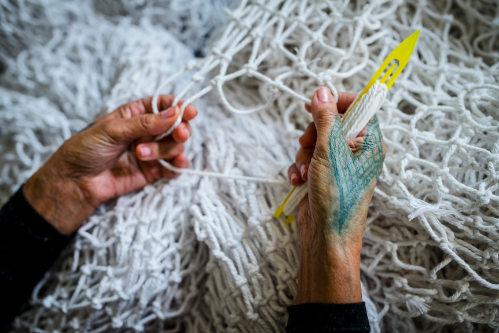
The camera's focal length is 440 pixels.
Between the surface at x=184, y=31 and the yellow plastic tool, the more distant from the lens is the surface at x=184, y=31.
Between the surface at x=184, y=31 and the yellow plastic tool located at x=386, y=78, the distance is 28.4 cm.
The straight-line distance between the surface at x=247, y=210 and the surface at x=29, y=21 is 35.5 cm.
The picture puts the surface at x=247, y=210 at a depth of 40.2 cm.
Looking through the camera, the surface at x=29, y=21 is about 51.9 cm away.
